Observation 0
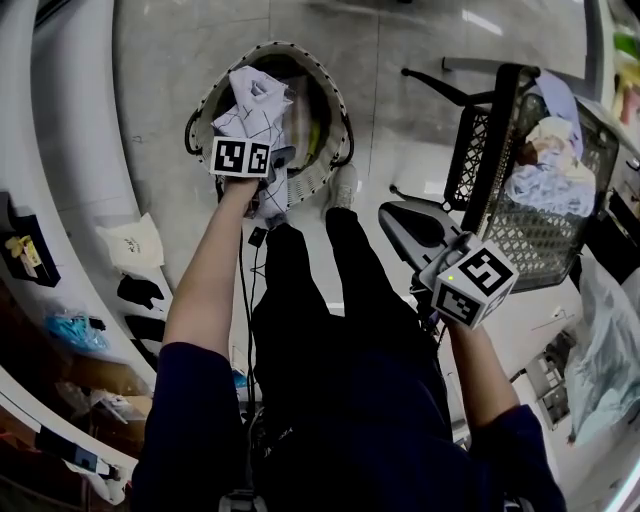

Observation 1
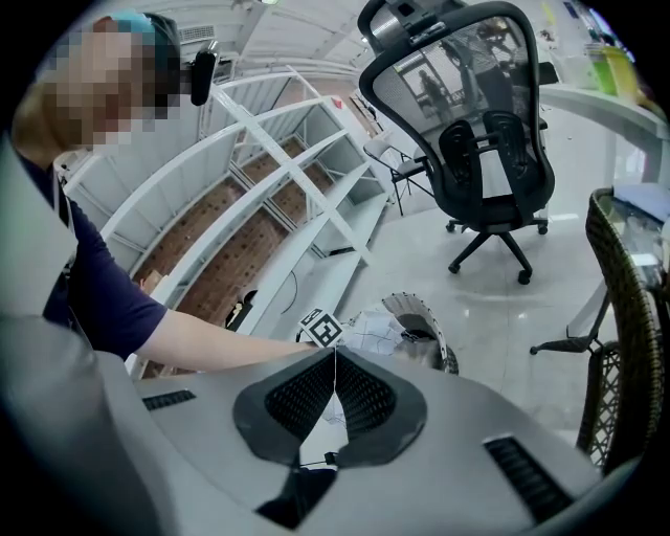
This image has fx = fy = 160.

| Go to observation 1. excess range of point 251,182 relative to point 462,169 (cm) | 81.6 |
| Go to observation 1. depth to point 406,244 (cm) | 120.4 |
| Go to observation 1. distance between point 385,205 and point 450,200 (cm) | 143.2 |
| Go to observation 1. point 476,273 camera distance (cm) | 68.8 |
